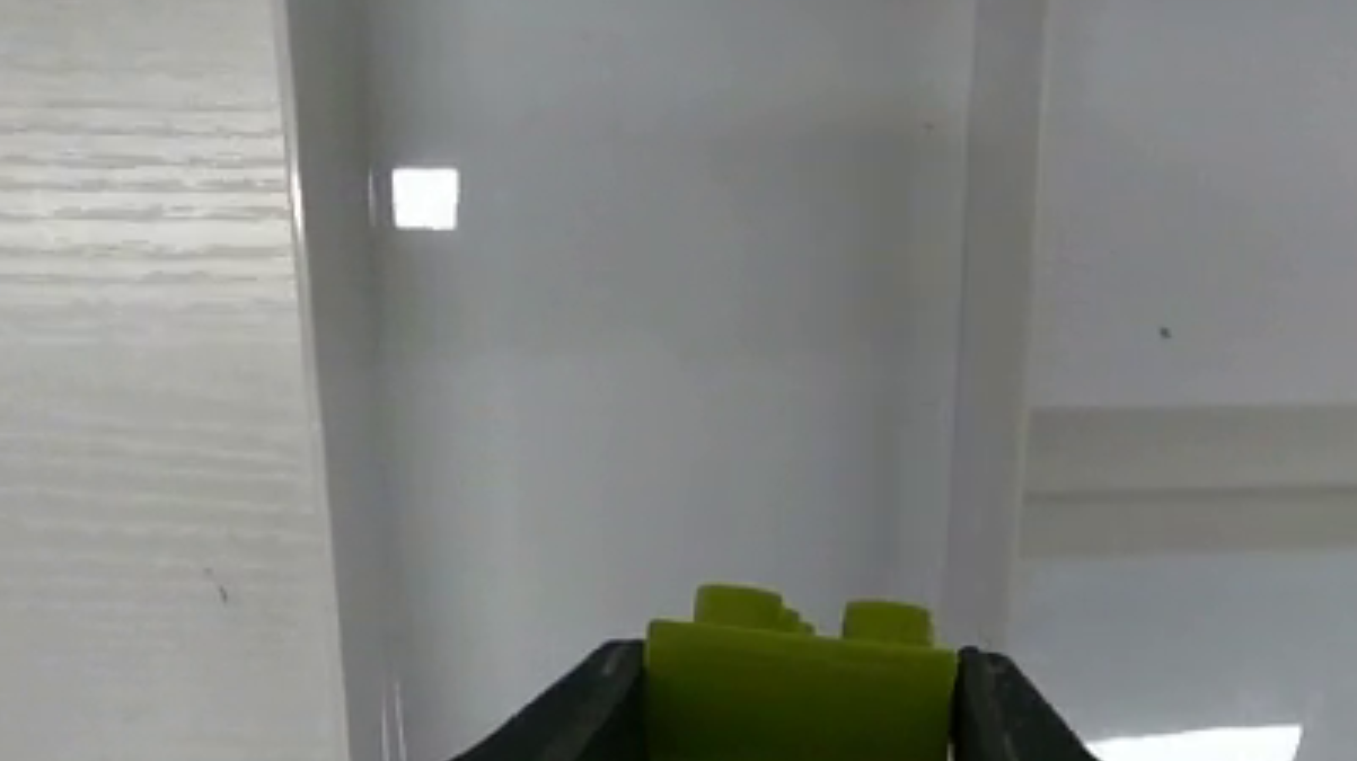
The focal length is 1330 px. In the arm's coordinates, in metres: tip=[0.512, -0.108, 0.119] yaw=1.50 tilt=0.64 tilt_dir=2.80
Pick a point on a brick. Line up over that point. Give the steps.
Brick: at (803, 711)
Where the gripper would land: (785, 674)
Error right in the picture ≈ 0.000 m
Error up in the picture ≈ 0.000 m
Picture right, in the arm's axes = (cos(yaw), sin(yaw)) = (cos(1.50), sin(1.50)) = (0.071, 0.997)
Picture up, in the arm's axes = (-sin(yaw), cos(yaw)) = (-0.997, 0.071)
Move = error right × picture right + error up × picture up = 0.000 × (0.071, 0.997) + 0.000 × (-0.997, 0.071) = (0.000, 0.000) m
Goal = tip + move = (0.512, -0.108) + (0.000, 0.000) = (0.512, -0.108) m
Length of the move = √(0.000² + 0.000²) = 0.000 m
Lined up before the move (within 0.02 m)? 0.000 < 0.02, so yes
